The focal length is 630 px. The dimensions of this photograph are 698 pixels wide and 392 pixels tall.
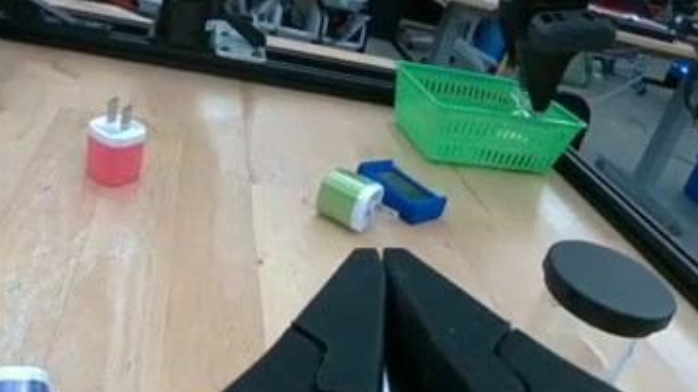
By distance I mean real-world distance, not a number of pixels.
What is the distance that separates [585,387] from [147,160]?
0.402 m

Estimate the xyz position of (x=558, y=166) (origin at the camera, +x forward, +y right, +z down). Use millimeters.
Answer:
(609, 197, -28)

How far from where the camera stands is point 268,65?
618mm

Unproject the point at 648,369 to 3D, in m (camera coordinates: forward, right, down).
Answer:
(0.368, 0.168, 0.097)

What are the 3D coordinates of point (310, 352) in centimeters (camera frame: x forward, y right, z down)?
(6.9, -0.4, 1.7)

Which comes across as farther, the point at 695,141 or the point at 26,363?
the point at 695,141

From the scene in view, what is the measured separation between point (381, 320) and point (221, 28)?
58.8 cm

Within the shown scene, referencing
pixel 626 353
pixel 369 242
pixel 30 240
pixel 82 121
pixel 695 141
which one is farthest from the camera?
pixel 695 141

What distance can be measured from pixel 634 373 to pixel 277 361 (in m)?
0.347

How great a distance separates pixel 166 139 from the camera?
46.4 centimetres

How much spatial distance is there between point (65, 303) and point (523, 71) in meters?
0.400

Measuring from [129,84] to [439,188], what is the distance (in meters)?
0.279

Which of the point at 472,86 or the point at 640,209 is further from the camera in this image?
the point at 472,86

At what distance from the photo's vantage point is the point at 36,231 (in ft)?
1.083

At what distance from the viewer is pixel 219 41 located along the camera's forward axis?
61.8cm

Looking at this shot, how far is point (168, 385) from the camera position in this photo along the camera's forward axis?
267 mm

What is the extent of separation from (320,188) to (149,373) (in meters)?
0.180

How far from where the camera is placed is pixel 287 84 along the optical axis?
2.061ft

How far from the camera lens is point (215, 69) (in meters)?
0.609

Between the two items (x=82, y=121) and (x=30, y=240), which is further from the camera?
(x=82, y=121)

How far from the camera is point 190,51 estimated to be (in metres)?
0.599

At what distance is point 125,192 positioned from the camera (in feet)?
1.272

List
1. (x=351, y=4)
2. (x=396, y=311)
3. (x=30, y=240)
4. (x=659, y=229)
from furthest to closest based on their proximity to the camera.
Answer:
(x=351, y=4)
(x=659, y=229)
(x=30, y=240)
(x=396, y=311)
